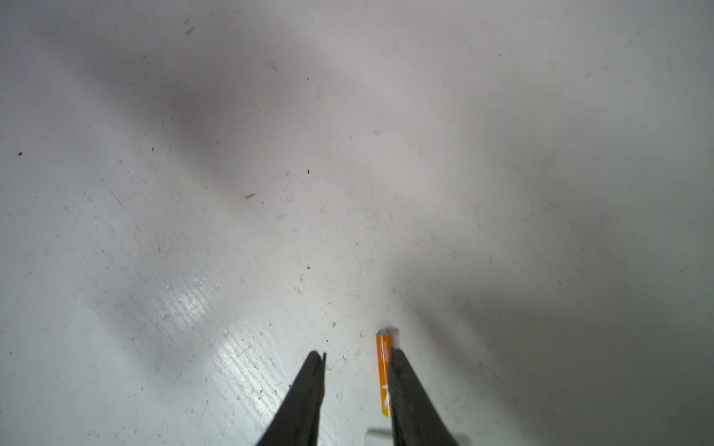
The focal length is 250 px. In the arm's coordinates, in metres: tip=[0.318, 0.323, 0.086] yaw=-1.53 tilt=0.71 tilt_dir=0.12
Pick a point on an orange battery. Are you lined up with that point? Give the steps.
Orange battery: pixel (385, 335)
Where the gripper would land if lowered vertically: (361, 328)
Gap right in the picture ≈ 0.016 m
Gap up in the picture ≈ -0.004 m
Picture right, in the arm's axes = (cos(yaw), sin(yaw)) = (cos(-1.53), sin(-1.53)) = (0.041, -0.999)
Picture up, in the arm's axes = (-sin(yaw), cos(yaw)) = (0.999, 0.041)
Move = gap right × picture right + gap up × picture up = 0.016 × (0.041, -0.999) + (-0.004) × (0.999, 0.041) = (-0.003, -0.016) m
Target = tip + move = (0.318, 0.323) + (-0.003, -0.016) = (0.315, 0.307) m
Distance to move = √((-0.003)² + (-0.016)²) = 0.016 m
Lined up (within 0.02 m)? 0.016 < 0.02, so yes
